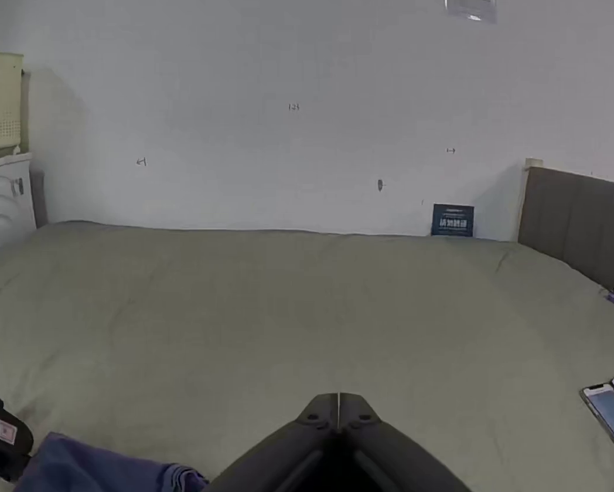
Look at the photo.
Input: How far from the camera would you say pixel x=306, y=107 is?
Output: 45.9 in
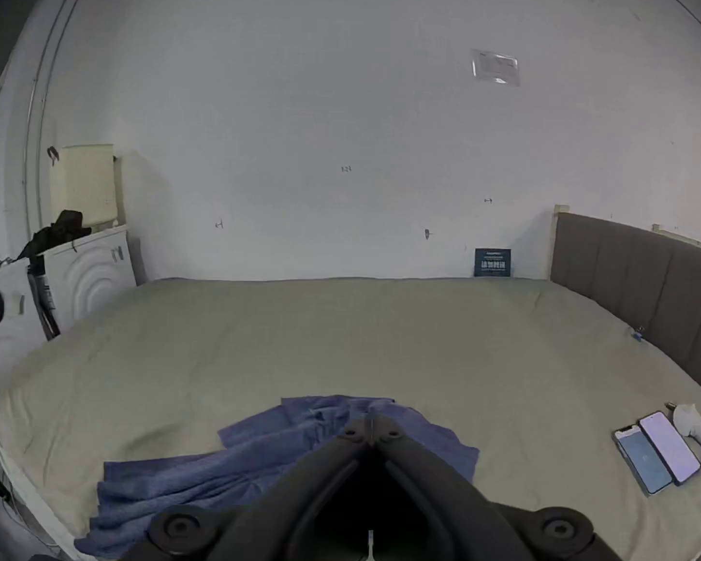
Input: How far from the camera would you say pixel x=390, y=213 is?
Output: 44.7 in
